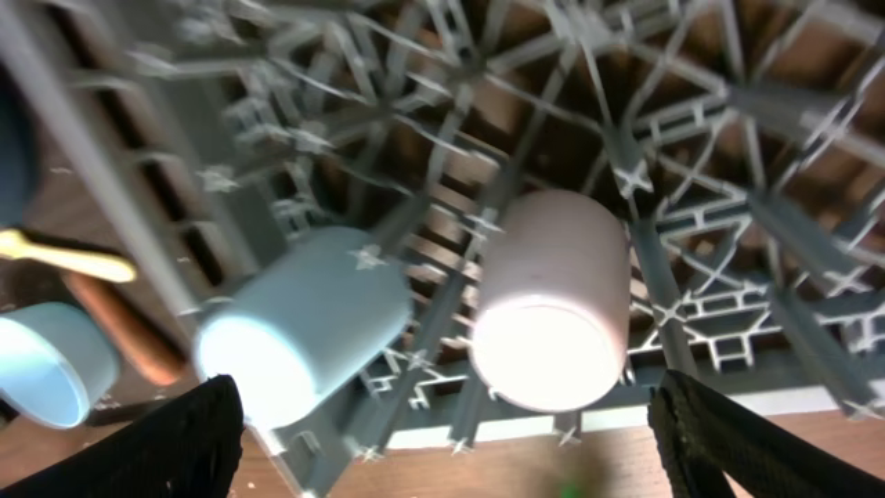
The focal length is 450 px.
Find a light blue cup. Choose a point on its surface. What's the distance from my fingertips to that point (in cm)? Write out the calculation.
Where the fingertips would meet: at (437, 411), depth ~ 9.5 cm
Light blue cup: at (318, 313), depth ~ 19.0 cm
Ahead = object depth - fingertip depth = 19.0 - 9.5 = 9.5 cm
Right of the fingertips ~ -5.0 cm
Down from the fingertips ~ -0.7 cm
Total distance = sqrt(ahead**2 + right**2 + down**2) = sqrt(9.5**2 + (-5.0)**2 + (-0.7)**2) = 10.8 cm
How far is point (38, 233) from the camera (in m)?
0.38
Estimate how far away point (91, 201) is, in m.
0.35
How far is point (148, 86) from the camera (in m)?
0.23
